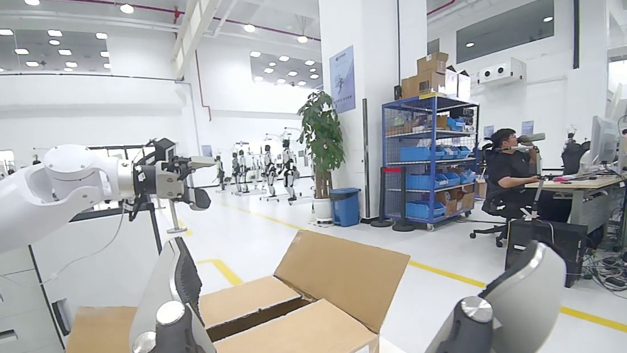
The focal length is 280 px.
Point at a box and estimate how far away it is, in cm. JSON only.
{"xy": [435, 62], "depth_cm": 255.9}
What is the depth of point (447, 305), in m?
1.820
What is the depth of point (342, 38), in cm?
284.7
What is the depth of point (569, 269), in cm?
196.6
